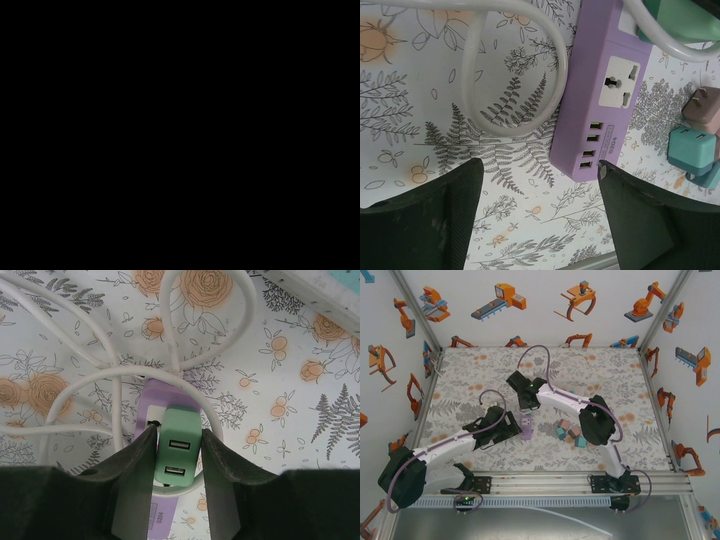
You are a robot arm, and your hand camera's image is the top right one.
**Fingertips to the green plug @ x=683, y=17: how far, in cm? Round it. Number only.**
12

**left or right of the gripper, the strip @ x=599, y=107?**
right

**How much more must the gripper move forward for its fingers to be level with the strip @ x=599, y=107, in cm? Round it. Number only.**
3

